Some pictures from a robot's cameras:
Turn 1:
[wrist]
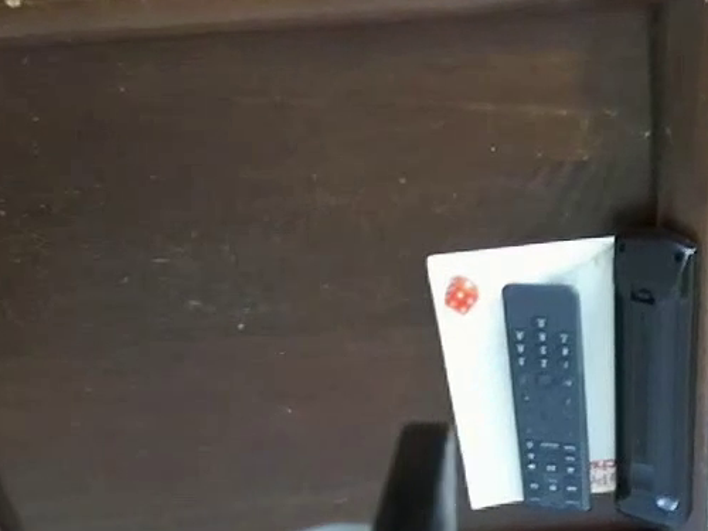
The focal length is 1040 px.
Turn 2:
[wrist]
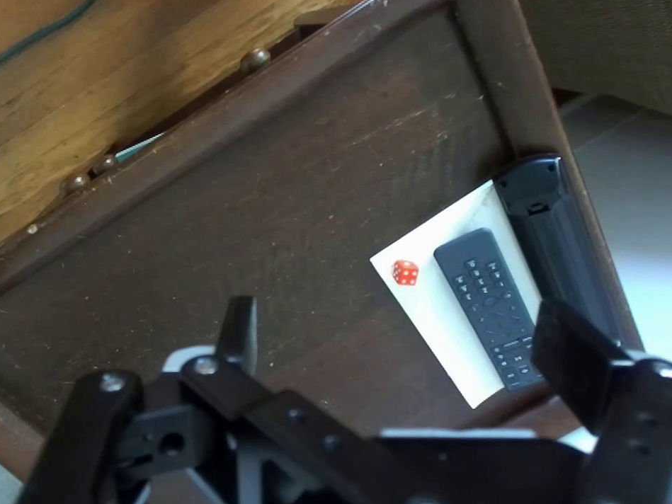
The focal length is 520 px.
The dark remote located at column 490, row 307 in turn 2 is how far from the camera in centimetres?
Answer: about 42.8 centimetres
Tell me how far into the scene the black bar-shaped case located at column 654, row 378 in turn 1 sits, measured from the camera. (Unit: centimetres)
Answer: about 59.2 centimetres
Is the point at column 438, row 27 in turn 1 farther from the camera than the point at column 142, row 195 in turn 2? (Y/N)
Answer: Y
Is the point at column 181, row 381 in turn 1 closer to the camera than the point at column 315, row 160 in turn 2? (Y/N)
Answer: N
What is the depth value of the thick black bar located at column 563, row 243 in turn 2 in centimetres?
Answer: about 40.6 centimetres
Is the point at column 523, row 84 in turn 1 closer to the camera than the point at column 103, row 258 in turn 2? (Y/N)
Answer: N
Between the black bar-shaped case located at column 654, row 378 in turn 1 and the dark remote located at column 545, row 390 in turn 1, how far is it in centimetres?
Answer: about 6.6 centimetres
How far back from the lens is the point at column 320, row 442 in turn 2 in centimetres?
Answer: about 8.5 centimetres
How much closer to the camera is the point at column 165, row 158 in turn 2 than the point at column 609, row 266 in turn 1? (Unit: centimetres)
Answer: 25.8 centimetres
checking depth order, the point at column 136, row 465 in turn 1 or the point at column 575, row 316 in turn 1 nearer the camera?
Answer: the point at column 575, row 316 in turn 1
